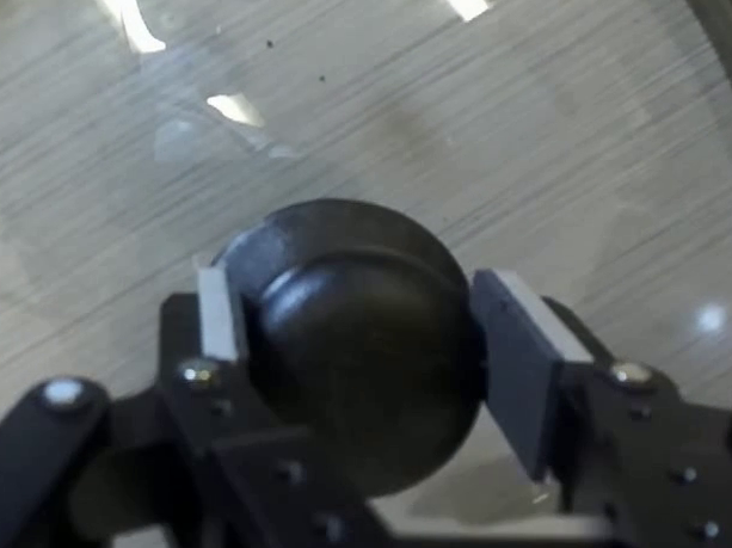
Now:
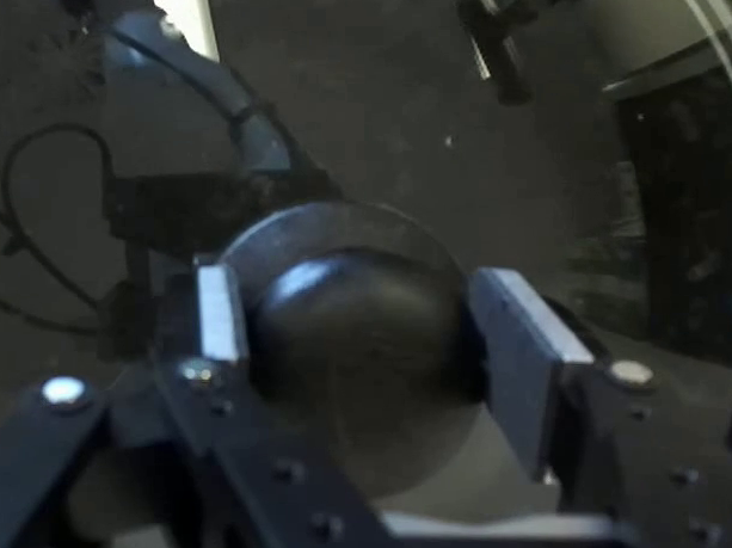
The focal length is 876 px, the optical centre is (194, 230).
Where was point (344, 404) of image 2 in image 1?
moved
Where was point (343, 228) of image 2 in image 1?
moved
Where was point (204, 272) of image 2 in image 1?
moved
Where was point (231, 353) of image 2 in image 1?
moved
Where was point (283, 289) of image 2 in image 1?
moved
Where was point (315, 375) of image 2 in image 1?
moved
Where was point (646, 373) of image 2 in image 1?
on the gripper
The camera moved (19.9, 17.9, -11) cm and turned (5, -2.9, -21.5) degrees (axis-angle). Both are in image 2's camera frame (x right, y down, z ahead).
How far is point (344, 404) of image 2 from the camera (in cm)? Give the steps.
In image 1: it moved, so can't triangulate
Depth ≈ 15.6 cm
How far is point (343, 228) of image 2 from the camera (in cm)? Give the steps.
In image 1: it moved, so can't triangulate
Depth ≈ 16.7 cm
